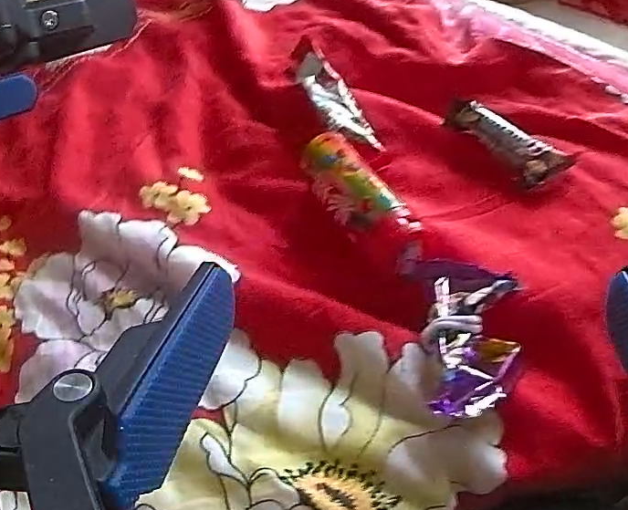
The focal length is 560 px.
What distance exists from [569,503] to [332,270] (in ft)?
0.521

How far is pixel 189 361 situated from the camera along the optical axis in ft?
0.356

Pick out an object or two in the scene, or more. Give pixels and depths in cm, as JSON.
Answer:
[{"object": "purple wrapper", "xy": [468, 355], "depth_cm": 21.1}]

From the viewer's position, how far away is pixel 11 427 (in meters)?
0.085

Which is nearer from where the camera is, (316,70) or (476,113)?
(476,113)

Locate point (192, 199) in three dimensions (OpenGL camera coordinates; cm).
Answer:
(-7.4, 3.1, -33.6)

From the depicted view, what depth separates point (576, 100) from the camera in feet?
1.009

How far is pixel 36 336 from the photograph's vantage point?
11.69 inches

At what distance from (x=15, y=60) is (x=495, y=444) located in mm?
214

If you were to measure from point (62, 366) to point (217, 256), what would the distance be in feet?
0.350

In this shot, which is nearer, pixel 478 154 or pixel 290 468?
pixel 290 468

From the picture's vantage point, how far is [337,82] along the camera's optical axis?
349mm

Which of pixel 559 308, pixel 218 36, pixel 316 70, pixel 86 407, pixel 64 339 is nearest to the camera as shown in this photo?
pixel 86 407

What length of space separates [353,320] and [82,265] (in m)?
0.177

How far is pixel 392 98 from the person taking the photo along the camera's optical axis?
1.146ft

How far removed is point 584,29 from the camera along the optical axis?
1.219 m

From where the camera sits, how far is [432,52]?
0.362m

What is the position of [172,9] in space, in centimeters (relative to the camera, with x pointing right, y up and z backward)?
(-18.1, 28.3, -61.5)
